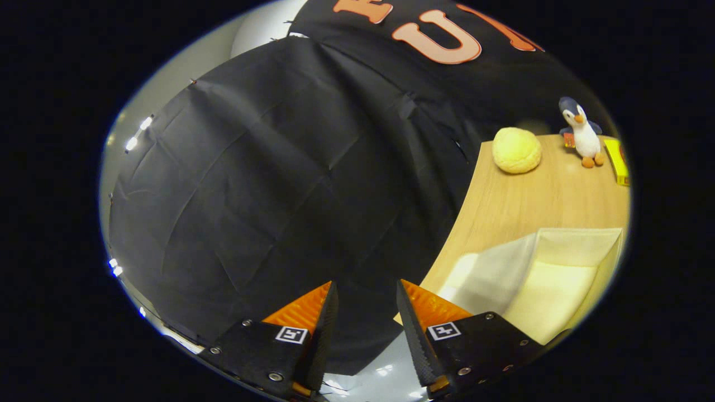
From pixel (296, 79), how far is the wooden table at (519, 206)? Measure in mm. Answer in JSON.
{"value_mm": 1098}
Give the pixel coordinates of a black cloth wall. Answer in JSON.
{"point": [279, 184]}
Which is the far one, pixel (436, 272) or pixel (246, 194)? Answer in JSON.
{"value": "pixel (246, 194)"}
